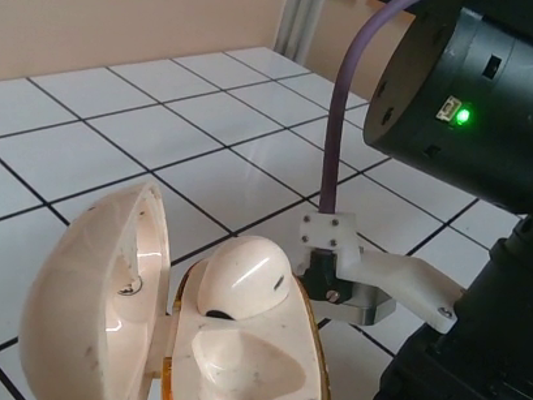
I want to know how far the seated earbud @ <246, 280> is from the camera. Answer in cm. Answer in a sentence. Along the camera's viewing axis, the seated earbud @ <246, 280> is 8.1 cm out.
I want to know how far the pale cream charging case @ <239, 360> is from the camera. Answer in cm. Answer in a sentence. Along the camera's viewing axis, the pale cream charging case @ <239, 360> is 7.5 cm out.
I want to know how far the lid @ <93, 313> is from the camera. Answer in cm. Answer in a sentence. Along the camera's viewing axis, the lid @ <93, 313> is 5.8 cm out.
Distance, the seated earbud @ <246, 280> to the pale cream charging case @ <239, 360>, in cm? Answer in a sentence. Between the seated earbud @ <246, 280> and the pale cream charging case @ <239, 360>, the distance is 1.3 cm.
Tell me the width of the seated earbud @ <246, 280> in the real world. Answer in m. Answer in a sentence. Width-wise, the seated earbud @ <246, 280> comes in at 0.014 m.
